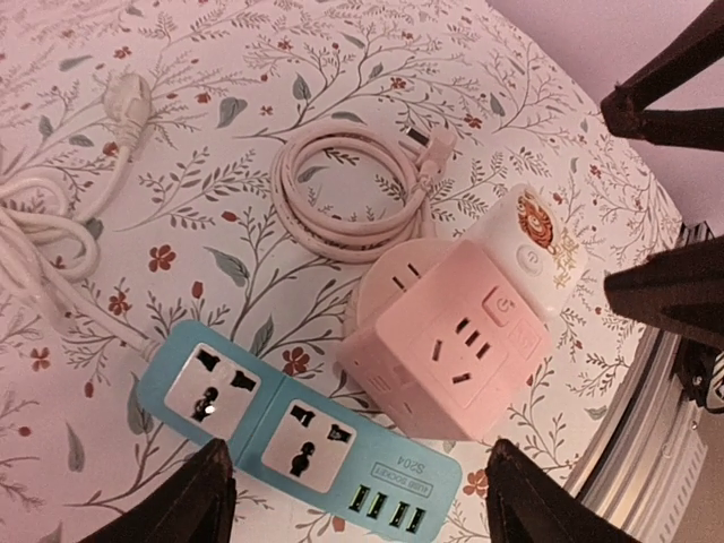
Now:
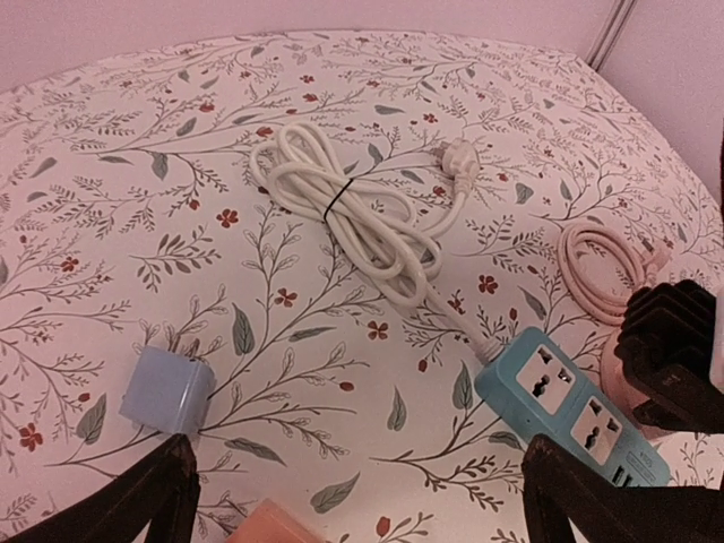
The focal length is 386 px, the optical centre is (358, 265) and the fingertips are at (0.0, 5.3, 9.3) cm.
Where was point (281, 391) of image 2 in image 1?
out of view
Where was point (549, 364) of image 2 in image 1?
[215, 371]
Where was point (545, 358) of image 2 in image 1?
[209, 362]
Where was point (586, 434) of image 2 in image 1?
[291, 456]
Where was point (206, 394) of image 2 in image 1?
out of view
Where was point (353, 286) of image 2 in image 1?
[13, 312]
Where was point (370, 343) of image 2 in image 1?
[35, 376]
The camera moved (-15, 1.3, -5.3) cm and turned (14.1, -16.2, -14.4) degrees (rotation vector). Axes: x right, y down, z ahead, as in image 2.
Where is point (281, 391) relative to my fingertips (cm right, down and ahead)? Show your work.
In image 1: out of view, so can't triangulate
Depth by eye: about 21.1 cm
Right of the camera: about -4.5 cm
Down from the camera: about 7.3 cm
From the fingertips = (right, down, depth) - fingertips = (-4.5, 7.3, 21.1) - (0.0, 5.3, 9.3) = (-4.5, 2.0, 11.8) cm
Between the fingers? no
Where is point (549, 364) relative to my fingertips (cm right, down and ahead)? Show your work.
In image 1: (215, 371)
Lens distortion: too large to triangulate
Depth by eye: about 21.1 cm
Right of the camera: about 11.6 cm
Down from the camera: about 6.1 cm
From the fingertips = (right, down, depth) - fingertips = (11.6, 6.1, 21.1) - (0.0, 5.3, 9.3) = (11.6, 0.8, 11.8) cm
Between the fingers? no
